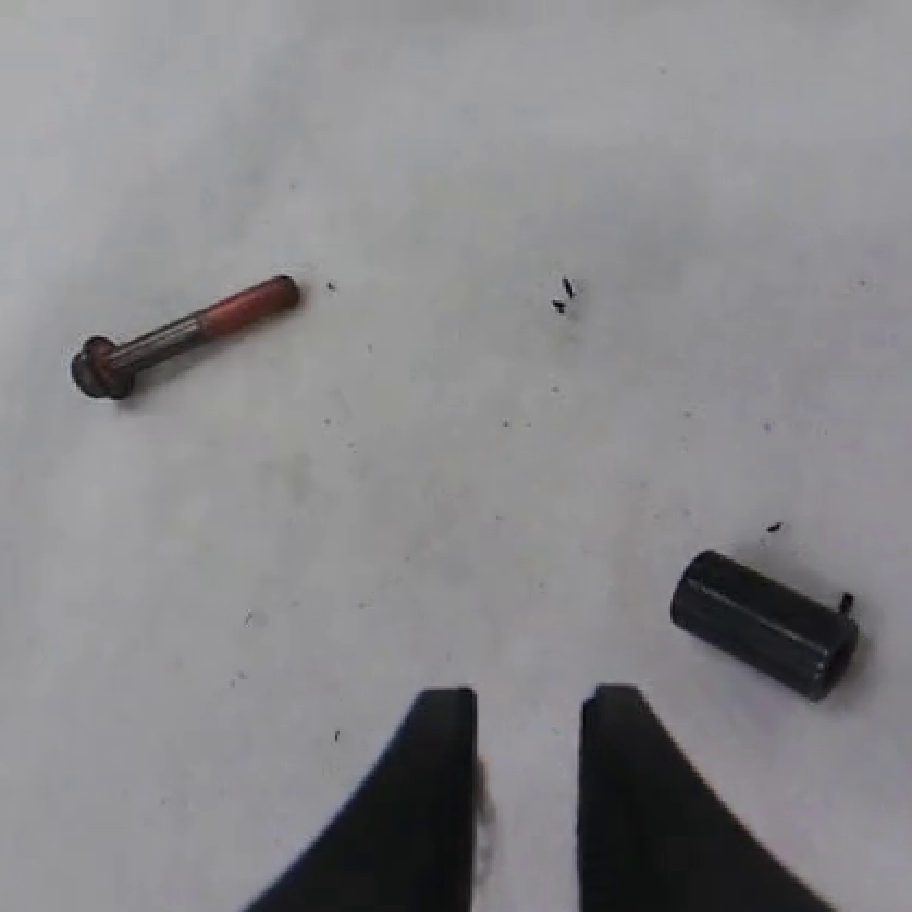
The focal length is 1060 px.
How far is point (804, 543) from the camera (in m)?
0.223
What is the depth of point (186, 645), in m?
0.289
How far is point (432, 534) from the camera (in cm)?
26.4
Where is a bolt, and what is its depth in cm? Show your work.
Location: (188, 334)
Opposite edges: (75, 385), (291, 276)
Size in pixels = √((291 − 75)² + (385 − 276)²) = 242 px
Actual size ≈ 7.5 cm
Depth = focal length × actual size / size in pixels = 1060 × 7.5 / 242 = 32.9 cm
